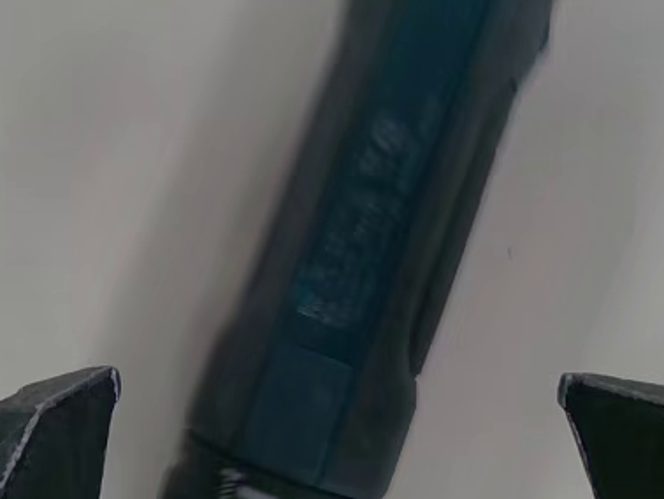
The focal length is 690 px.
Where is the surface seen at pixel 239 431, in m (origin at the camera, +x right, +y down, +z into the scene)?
(-0.013, 0.025, 0.093)

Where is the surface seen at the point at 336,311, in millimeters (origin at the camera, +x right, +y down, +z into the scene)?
(1, 9, 96)

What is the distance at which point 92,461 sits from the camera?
0.311 feet

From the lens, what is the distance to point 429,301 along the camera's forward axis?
0.104 metres

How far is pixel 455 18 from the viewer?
0.104 metres

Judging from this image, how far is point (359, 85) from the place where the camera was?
103 millimetres

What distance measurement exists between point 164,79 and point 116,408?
0.193ft

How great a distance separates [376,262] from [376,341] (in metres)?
0.011

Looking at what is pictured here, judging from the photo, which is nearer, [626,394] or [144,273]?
[626,394]

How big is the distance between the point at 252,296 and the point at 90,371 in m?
0.027

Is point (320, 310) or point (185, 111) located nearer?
point (320, 310)

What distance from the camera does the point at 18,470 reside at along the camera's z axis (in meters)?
0.066

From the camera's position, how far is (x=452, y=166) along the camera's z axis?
103 millimetres

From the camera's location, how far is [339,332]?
0.316ft

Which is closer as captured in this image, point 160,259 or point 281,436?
point 281,436

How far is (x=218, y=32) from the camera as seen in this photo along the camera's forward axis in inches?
5.04

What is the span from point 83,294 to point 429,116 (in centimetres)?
6.5

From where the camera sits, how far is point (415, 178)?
10.0 cm

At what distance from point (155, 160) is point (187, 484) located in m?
0.057

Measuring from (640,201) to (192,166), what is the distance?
0.261 feet

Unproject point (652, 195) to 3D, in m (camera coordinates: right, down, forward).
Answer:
(0.057, -0.009, 0.126)
